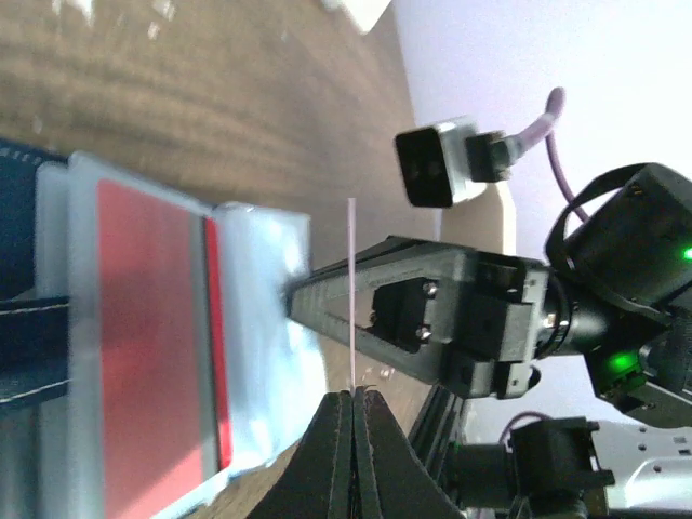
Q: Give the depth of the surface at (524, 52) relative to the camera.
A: The depth is 0.686 m.
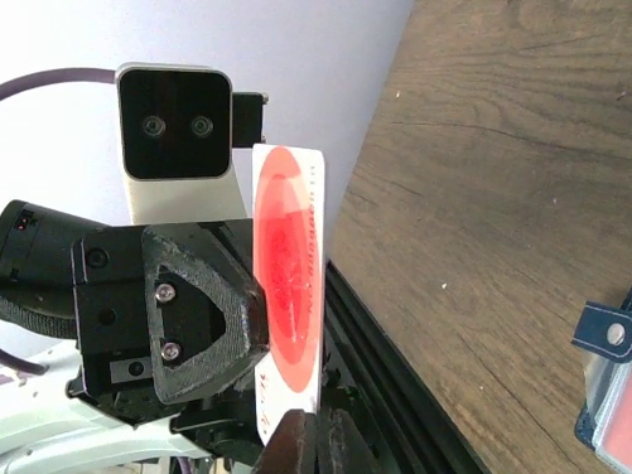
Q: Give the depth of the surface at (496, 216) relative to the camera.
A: The depth is 0.332 m.
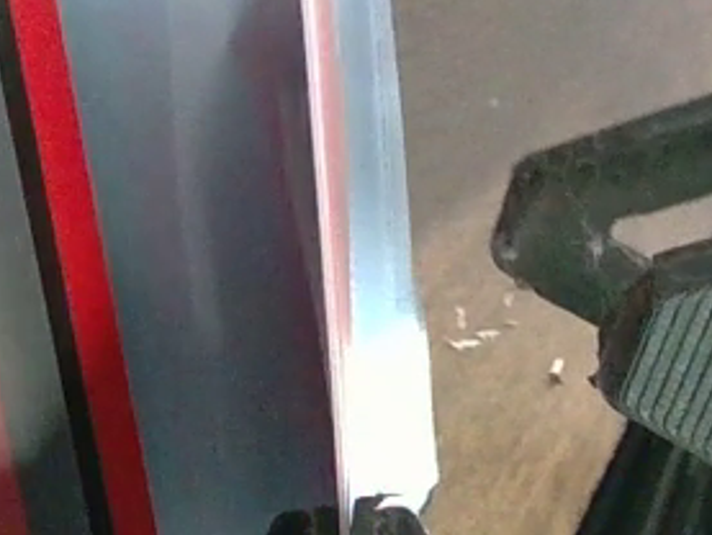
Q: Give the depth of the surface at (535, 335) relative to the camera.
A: The depth is 0.251 m.
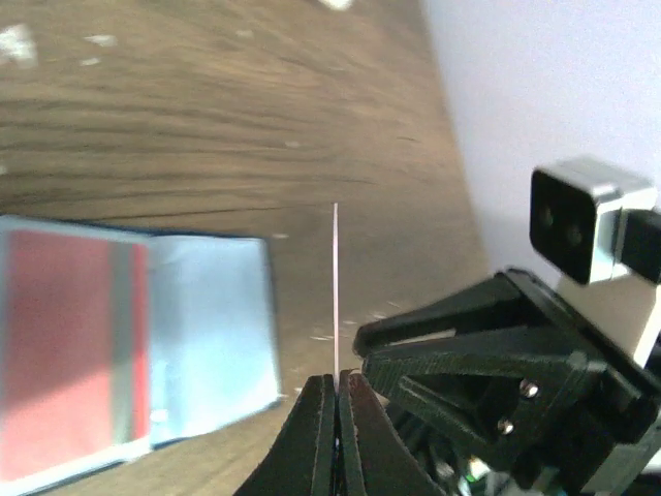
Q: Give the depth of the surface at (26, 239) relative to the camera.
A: The depth is 0.152 m.
